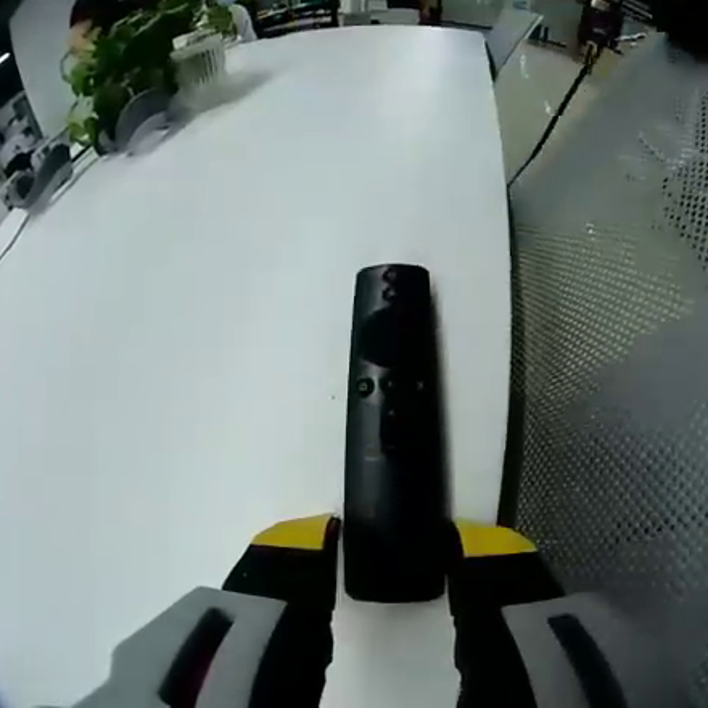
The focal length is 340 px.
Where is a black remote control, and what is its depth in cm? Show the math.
Position in the image: (393, 419)
Edge pixels: (346, 433), (444, 433)
Apparent size = 444 - 346 = 98 px
Real size ~ 3.8 cm
Depth = focal length * real size / apparent size = 340 * 3.8 / 98 = 13.2 cm
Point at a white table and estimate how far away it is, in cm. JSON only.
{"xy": [185, 338], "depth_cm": 16.5}
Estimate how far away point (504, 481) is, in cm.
13.4
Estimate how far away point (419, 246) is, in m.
0.194
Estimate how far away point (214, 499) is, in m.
0.126
